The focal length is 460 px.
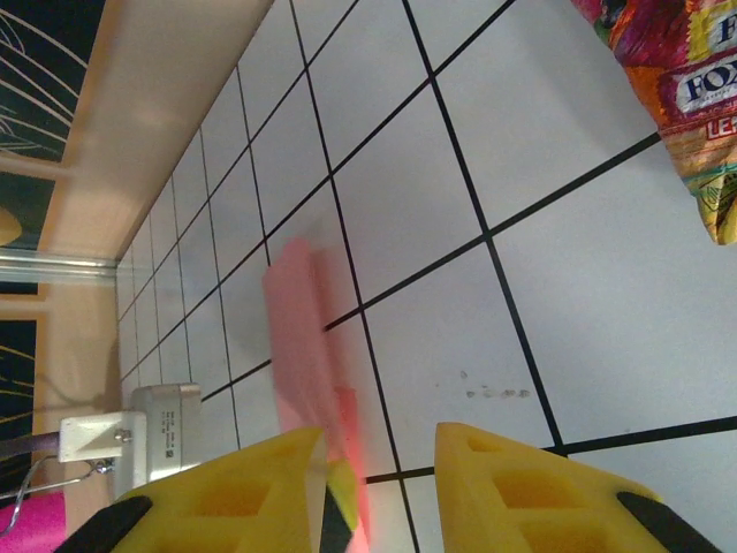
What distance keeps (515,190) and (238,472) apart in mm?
179

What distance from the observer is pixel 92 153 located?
1.874ft

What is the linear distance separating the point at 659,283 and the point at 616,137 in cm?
5.9

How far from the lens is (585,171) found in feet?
0.61

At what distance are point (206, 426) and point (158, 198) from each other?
1.111 ft

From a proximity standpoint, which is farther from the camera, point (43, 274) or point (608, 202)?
point (43, 274)

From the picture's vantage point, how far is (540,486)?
0.07 meters

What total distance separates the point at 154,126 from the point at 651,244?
55.2 centimetres

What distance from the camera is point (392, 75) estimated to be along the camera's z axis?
27.8 centimetres

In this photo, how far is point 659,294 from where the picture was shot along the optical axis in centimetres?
16.3

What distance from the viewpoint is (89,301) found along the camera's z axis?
82.0 cm

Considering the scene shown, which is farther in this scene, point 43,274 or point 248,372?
point 43,274

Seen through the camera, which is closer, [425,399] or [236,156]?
[425,399]

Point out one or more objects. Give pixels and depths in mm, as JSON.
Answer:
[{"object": "red-and-yellow snack packet", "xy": [679, 104], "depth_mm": 140}]

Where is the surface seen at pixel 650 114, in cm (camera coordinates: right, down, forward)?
(9.6, -5.7, 15.3)

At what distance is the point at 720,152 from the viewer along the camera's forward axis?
5.24 inches

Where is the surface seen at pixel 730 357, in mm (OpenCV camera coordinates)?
(118, 25, 146)

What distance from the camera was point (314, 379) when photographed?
320mm
